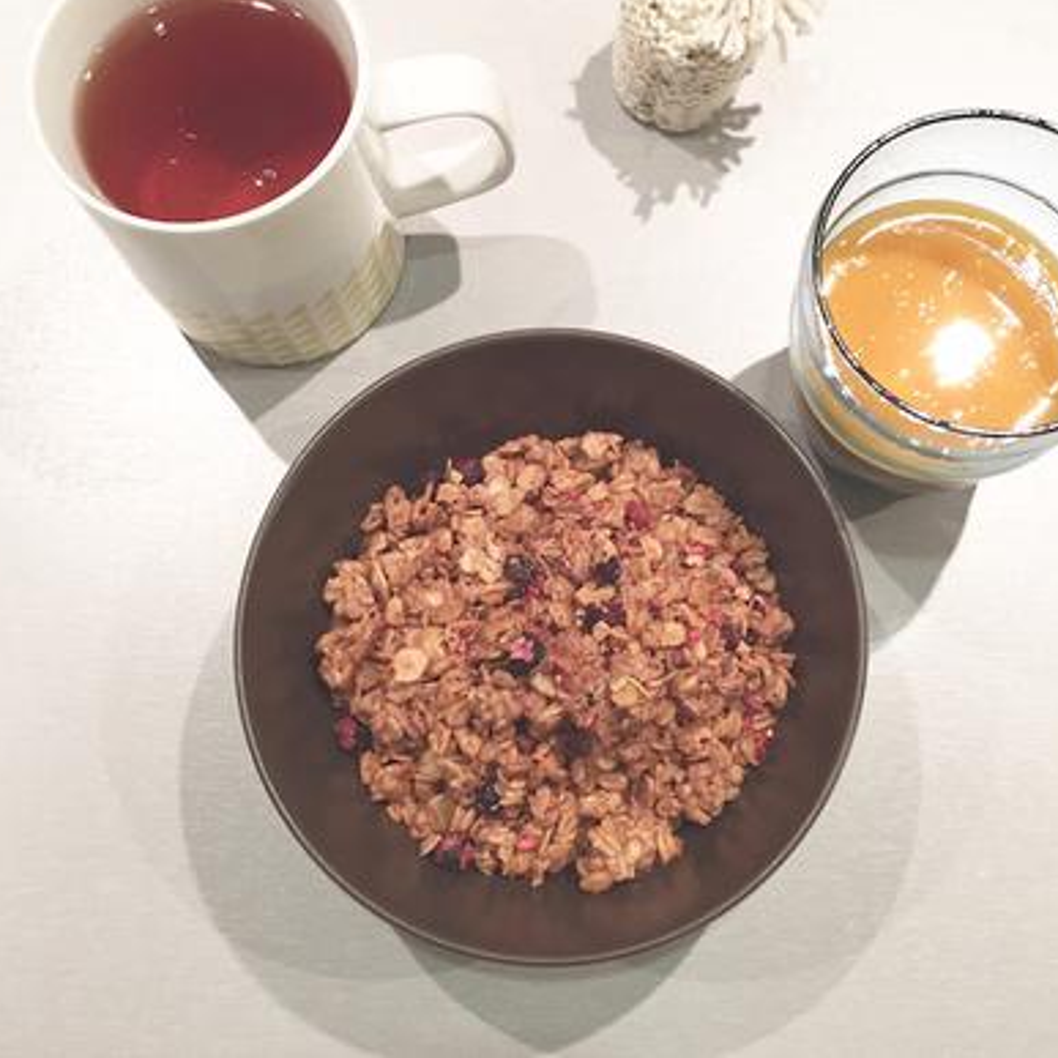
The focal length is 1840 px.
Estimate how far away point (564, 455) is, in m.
0.493
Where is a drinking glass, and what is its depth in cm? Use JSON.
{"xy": [1034, 203], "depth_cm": 49.2}
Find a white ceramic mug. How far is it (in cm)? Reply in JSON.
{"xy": [321, 217], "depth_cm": 44.3}
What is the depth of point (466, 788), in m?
0.459
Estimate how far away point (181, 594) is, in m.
0.512
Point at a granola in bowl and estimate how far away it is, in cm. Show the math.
Pixel: (553, 657)
Endpoints: (334, 695), (788, 619)
Span in pixels = sqrt((788 - 334)^2 + (695 - 619)^2) = 460 px
Physical span: about 11.7 cm
Distance = focal length * physical span / span in pixels = 1840 * 11.7 / 460 = 46.8 cm
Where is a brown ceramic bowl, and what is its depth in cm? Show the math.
Pixel: (471, 425)
Endpoints: (482, 955), (602, 337)
Span in pixels = sqrt((602 - 482)^2 + (955 - 337)^2) = 630 px
Physical span: about 15.9 cm
Distance = focal length * physical span / span in pixels = 1840 * 15.9 / 630 = 46.4 cm
